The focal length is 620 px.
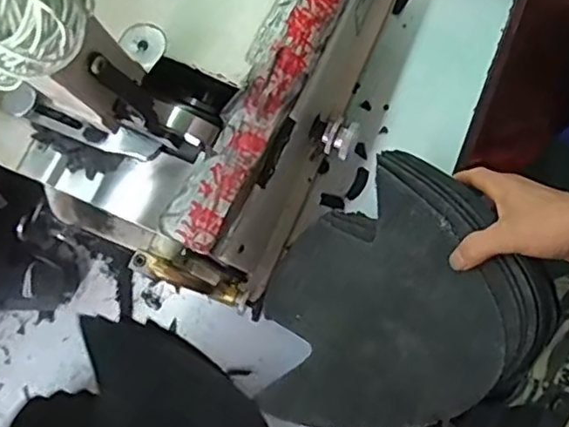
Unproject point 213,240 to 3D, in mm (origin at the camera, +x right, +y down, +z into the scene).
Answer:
(-47, 17, 442)

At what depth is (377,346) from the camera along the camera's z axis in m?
0.490

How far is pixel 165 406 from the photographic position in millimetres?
484

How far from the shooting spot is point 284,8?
456 mm

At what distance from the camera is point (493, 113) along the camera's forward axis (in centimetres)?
128.2

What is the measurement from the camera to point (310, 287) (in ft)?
1.666

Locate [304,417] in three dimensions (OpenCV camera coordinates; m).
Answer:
(0.017, 0.146, 0.471)

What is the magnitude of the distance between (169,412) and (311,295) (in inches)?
5.21

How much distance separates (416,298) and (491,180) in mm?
111

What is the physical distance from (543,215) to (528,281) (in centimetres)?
5.9

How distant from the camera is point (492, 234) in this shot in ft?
1.443

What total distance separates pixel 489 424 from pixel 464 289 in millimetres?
95

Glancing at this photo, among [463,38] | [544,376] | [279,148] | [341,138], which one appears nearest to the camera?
[544,376]

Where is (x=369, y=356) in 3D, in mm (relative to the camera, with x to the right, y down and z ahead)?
(68, 110, 492)

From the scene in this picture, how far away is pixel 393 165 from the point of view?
0.492 metres

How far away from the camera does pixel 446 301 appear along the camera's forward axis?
0.475 m

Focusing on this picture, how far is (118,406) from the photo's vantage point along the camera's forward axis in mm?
477

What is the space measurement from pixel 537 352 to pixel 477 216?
0.363 feet

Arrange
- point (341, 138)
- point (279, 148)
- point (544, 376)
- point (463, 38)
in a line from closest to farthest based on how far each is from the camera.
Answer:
1. point (544, 376)
2. point (279, 148)
3. point (341, 138)
4. point (463, 38)

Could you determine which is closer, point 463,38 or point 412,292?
point 412,292

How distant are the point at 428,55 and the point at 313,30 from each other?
0.191 metres

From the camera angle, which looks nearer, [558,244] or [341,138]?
[558,244]
